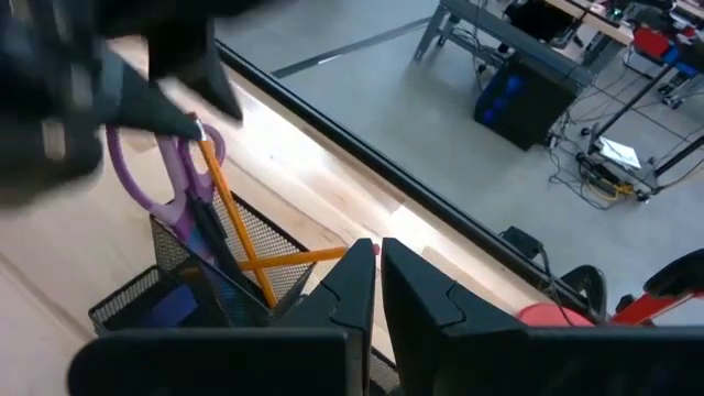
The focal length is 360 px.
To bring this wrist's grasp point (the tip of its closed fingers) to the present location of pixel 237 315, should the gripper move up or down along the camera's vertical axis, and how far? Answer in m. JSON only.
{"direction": "down", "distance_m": 0.061}

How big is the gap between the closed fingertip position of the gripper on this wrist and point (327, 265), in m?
0.264

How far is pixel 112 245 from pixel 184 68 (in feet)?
0.730

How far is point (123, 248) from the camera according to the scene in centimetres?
30.9

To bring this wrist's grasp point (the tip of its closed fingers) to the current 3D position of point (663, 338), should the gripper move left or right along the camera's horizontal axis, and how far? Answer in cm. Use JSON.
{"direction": "right", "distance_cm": 2.0}

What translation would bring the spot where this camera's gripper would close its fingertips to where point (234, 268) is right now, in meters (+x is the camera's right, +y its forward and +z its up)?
(-0.092, 0.143, -0.033)

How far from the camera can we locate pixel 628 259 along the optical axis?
2280 mm

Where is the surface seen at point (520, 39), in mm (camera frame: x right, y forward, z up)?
(1260, 2615, 1158)

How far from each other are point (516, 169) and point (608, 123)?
1184 millimetres

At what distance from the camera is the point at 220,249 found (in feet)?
0.811

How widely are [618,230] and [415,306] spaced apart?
3030 millimetres

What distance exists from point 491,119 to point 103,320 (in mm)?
2922

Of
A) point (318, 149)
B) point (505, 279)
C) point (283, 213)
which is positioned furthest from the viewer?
point (318, 149)

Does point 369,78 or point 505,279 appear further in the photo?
point 369,78

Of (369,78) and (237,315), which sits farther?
(369,78)

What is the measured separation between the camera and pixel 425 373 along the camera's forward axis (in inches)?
2.60

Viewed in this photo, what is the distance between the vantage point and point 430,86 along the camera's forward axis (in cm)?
299.0

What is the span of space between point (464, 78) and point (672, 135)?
2.123m

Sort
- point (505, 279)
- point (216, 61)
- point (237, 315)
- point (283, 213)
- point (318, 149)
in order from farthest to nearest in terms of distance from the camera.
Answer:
point (318, 149) → point (505, 279) → point (283, 213) → point (237, 315) → point (216, 61)

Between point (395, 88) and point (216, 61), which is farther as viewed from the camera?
point (395, 88)

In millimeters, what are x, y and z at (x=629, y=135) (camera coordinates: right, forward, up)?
(2476, 3127, 532)

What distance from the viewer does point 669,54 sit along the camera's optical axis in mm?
2515

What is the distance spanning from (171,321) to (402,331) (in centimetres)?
23.5

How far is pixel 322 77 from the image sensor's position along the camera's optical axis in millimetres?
2577

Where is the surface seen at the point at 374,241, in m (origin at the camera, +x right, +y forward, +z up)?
(0.028, 0.409, -0.052)

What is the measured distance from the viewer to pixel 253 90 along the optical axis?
51.9 cm

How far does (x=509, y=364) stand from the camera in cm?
3.8
